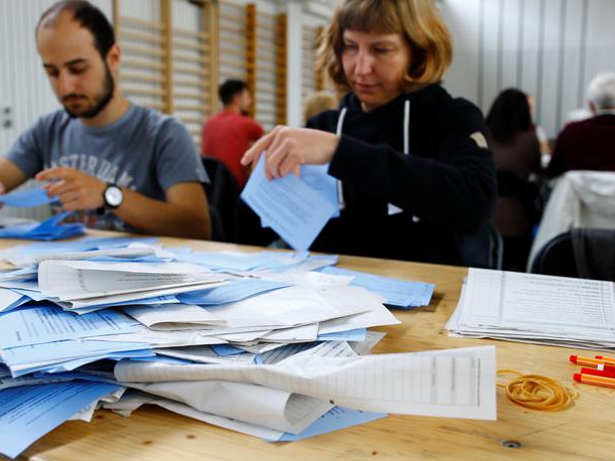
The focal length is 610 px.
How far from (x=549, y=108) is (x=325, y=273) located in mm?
7131

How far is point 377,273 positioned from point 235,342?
540 millimetres

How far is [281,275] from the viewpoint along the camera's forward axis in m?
1.05

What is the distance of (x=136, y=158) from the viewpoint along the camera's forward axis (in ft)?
6.44

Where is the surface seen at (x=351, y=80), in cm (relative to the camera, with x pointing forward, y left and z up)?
(157, -11, 39)

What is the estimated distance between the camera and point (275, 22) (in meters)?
6.87

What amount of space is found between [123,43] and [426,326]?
457cm

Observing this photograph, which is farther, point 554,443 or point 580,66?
point 580,66

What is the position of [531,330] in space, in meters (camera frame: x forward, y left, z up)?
(0.79, -0.29, -0.13)

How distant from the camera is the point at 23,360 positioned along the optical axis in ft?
1.87

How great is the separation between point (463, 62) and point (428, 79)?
690 cm

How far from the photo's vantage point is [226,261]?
1.16 metres

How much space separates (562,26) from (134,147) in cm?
686

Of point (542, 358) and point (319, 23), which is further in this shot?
point (319, 23)

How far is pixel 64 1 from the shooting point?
1.92 meters

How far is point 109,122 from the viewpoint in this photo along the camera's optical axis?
203 cm

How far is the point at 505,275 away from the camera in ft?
3.31

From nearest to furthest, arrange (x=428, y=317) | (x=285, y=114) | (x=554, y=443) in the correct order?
(x=554, y=443) → (x=428, y=317) → (x=285, y=114)

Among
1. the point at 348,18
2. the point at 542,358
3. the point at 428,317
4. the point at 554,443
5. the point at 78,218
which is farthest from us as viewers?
the point at 78,218

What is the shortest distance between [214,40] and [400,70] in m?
4.53

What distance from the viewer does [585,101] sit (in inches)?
285

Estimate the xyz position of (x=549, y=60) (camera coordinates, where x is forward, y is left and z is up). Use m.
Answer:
(7.42, -2.92, 2.05)

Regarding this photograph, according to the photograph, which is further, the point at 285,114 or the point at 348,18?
the point at 285,114
